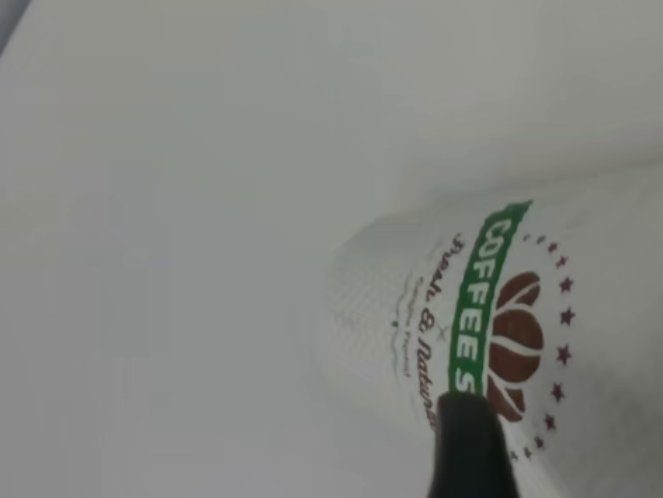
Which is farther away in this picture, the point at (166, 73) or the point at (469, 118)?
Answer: the point at (166, 73)
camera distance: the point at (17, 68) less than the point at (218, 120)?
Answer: no
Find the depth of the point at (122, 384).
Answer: approx. 40.6 cm
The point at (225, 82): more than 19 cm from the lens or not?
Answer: yes
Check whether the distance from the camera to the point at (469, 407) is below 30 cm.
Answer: yes
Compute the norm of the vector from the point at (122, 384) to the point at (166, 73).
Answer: approx. 14.7 cm
